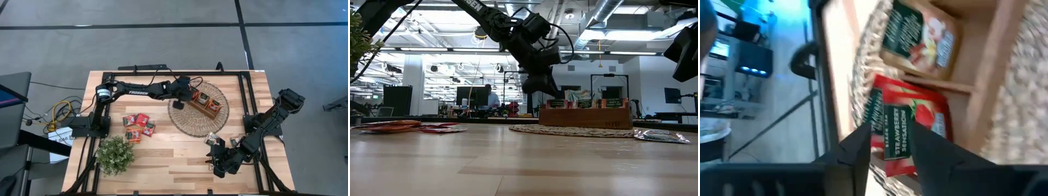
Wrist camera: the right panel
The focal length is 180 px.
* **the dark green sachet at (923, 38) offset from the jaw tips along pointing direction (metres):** 0.07
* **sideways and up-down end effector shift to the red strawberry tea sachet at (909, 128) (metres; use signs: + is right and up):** (0.01, 0.00)
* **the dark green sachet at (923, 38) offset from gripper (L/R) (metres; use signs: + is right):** 0.03
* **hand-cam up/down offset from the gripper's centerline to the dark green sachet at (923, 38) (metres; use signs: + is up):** 0.05
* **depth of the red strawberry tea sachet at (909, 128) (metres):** 0.10
